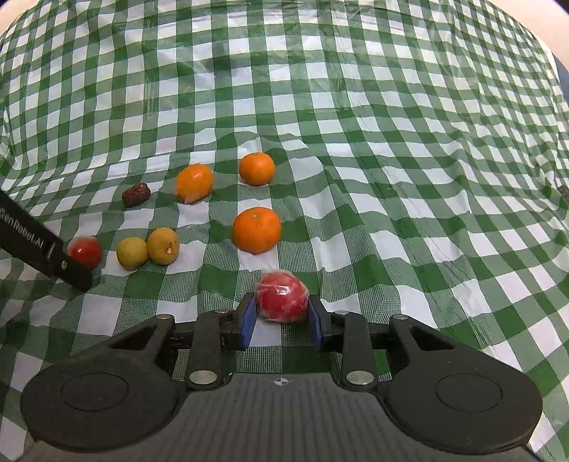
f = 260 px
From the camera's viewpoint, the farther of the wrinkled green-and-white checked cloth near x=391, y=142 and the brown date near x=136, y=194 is the wrinkled green-and-white checked cloth.
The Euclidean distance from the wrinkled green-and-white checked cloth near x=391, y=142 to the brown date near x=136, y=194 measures 32.1 centimeters.
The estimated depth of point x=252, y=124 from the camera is 36.0 centimeters.
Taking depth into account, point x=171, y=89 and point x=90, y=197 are 21.8 centimeters apart.
